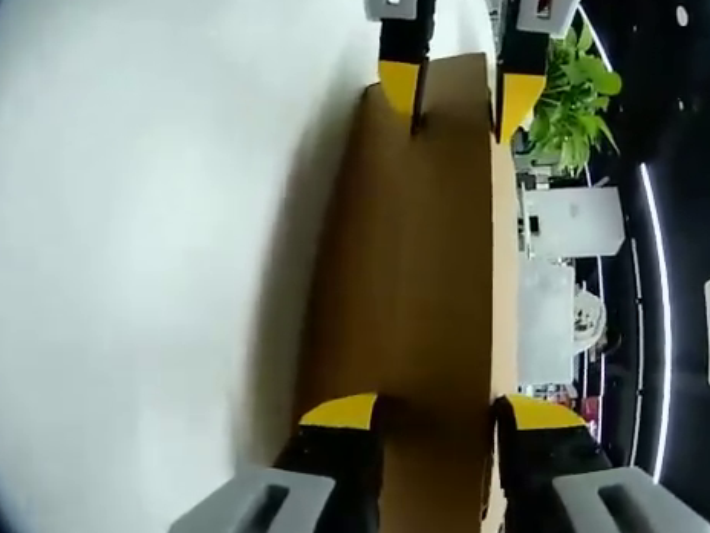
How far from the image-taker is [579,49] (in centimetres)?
45.5

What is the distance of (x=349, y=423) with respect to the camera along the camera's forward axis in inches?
3.62

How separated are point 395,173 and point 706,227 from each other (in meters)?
3.70

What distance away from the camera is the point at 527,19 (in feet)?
0.34

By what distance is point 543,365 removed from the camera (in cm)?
97.7

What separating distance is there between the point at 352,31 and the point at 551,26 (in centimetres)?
15.2

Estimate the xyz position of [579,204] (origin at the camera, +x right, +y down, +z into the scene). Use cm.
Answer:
(362.6, -101.9, 430.4)

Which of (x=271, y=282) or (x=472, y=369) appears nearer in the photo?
(x=472, y=369)

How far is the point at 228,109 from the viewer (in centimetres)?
12.3

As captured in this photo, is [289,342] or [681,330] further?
[681,330]

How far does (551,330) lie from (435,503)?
113.1 cm

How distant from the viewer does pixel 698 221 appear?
6.025 feet

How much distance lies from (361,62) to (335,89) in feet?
0.17

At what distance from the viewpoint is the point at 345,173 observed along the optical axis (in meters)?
0.19

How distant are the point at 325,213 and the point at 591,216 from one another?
558.2 centimetres

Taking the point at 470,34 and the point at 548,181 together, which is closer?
the point at 470,34

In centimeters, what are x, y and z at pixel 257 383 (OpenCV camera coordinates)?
(-4.6, 5.2, 13.6)

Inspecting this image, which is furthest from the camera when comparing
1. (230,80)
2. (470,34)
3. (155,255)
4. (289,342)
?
(470,34)

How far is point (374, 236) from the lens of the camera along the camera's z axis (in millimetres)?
156

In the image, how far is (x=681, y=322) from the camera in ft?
7.08

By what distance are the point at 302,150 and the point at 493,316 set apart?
127 mm

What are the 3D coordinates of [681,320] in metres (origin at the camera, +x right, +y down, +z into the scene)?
(3.530, 0.689, 2.159)

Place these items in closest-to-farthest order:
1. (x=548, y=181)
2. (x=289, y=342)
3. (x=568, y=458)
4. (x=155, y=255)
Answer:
(x=568, y=458) → (x=155, y=255) → (x=289, y=342) → (x=548, y=181)
